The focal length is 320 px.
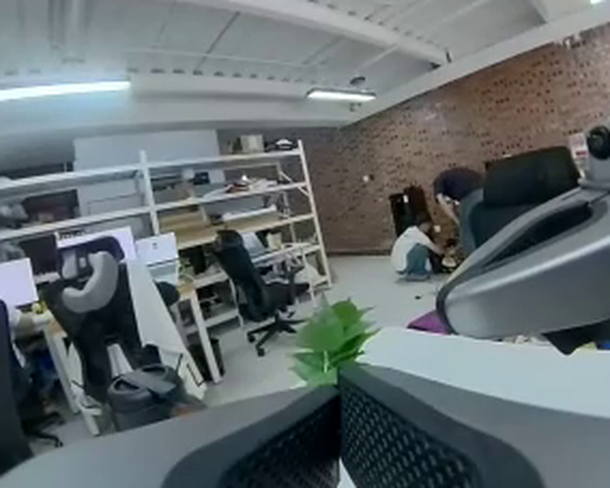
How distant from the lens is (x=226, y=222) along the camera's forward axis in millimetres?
3510

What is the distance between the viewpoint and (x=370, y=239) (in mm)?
5604

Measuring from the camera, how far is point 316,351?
0.463m

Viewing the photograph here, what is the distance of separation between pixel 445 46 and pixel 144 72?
12.953ft

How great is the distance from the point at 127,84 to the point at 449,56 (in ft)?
14.246

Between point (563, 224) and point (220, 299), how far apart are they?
3.918 metres

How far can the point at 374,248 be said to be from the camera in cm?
564.3

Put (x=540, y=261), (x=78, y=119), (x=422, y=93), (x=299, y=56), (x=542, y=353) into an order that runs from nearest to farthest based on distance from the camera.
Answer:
(x=540, y=261), (x=542, y=353), (x=78, y=119), (x=299, y=56), (x=422, y=93)

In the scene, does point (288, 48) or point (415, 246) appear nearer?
point (288, 48)

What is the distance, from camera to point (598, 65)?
103.85 inches

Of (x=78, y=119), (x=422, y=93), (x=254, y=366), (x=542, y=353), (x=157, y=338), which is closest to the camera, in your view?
(x=542, y=353)

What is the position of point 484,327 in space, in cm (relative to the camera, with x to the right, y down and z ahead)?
(7.0, 3.5, 11.7)

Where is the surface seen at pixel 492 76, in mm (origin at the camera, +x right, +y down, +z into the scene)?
(2649, -2351, 3772)

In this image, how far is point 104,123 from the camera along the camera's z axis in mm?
3231

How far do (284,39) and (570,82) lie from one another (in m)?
3.581

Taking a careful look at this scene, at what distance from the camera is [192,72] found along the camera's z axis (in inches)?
133.50

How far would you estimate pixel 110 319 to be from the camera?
4.727 ft

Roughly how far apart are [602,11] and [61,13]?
207.75 inches

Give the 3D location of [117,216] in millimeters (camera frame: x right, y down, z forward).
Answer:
(-1753, -230, 2833)

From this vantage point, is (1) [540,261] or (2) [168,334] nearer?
(1) [540,261]

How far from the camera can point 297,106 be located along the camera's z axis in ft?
15.855

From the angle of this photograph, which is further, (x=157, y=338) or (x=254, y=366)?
(x=254, y=366)

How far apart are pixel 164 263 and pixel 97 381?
46.69 inches
